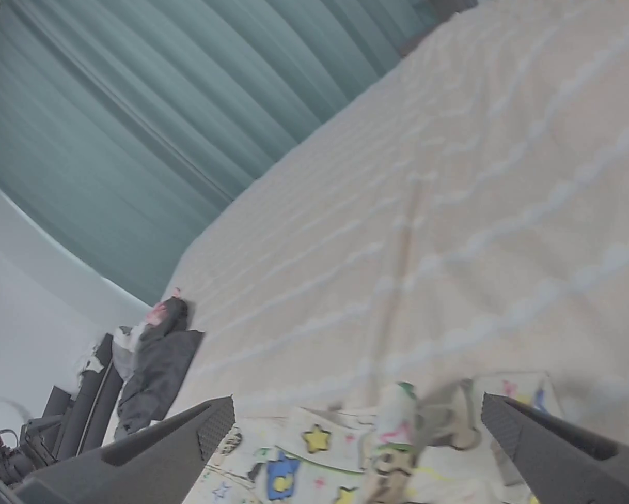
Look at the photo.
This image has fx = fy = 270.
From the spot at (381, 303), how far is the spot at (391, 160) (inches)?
11.2 inches

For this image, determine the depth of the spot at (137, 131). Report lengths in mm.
1458 millimetres

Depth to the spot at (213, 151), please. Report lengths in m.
1.558 metres

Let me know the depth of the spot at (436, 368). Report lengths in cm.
17.9 centimetres

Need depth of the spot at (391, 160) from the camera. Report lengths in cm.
43.6 centimetres

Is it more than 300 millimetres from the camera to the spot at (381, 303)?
no

